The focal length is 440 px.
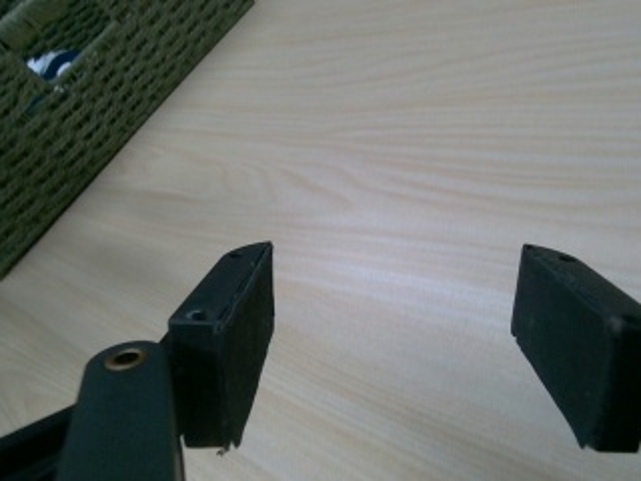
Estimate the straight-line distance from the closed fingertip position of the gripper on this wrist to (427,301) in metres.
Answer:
0.085

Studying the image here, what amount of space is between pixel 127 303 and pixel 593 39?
31.7cm

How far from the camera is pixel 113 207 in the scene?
36.1 centimetres

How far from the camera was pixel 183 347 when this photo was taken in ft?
0.234

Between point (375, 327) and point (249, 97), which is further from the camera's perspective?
point (249, 97)

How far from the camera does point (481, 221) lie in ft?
0.652

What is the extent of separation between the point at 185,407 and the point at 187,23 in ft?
1.485

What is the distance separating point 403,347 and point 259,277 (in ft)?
0.354

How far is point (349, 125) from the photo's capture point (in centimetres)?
28.6

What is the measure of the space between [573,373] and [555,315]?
0.010m

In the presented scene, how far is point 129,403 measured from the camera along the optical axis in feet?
0.196

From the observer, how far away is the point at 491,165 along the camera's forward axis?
0.705 ft

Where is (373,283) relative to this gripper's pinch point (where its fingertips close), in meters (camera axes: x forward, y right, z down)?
(0.095, 0.008, 0.014)

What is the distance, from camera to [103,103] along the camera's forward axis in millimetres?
396

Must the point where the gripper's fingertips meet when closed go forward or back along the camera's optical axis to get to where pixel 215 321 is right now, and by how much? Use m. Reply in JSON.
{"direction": "back", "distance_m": 0.041}

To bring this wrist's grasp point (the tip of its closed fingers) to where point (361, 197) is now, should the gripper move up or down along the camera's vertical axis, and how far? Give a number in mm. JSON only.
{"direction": "up", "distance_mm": 30}

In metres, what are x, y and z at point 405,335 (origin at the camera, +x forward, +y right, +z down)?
(0.184, 0.037, 0.041)

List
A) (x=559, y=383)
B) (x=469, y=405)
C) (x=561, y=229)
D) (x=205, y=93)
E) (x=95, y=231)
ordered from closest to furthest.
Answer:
(x=559, y=383)
(x=469, y=405)
(x=561, y=229)
(x=95, y=231)
(x=205, y=93)

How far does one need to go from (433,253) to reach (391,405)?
71mm

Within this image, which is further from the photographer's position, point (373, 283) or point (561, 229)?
point (373, 283)

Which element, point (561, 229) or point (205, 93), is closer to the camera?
point (561, 229)

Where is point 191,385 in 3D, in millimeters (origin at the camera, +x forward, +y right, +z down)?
(73, -21, 24)

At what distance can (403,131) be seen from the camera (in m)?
0.259

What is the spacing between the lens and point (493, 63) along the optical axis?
10.16 inches

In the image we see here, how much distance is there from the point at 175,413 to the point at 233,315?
19 millimetres

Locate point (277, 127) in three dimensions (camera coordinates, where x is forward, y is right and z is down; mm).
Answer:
(322, -31, -83)

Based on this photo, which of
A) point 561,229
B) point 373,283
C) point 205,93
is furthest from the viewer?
point 205,93
